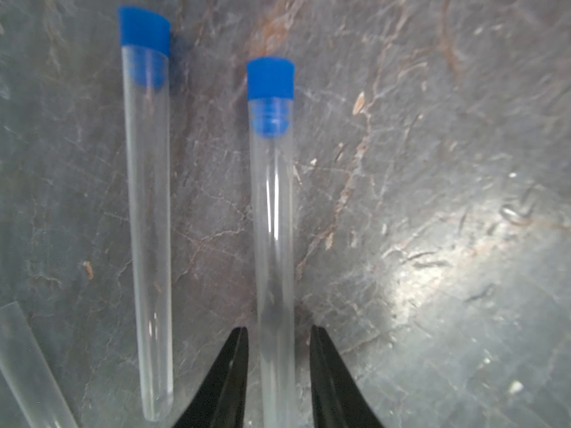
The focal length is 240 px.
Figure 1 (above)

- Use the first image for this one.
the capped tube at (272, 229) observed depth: 3.6 in.
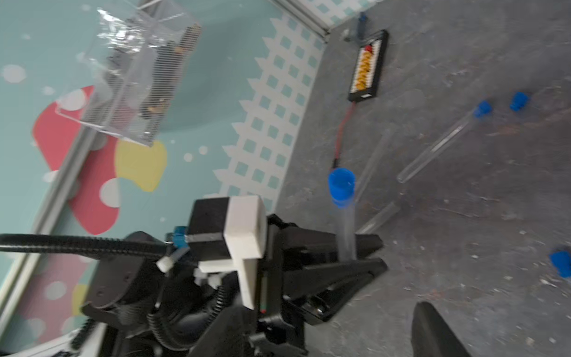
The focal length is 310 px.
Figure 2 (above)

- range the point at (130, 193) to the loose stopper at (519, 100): 28.6 in.
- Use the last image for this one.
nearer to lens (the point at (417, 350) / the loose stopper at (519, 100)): The point at (417, 350).
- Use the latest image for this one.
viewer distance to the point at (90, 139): 26.1 in.
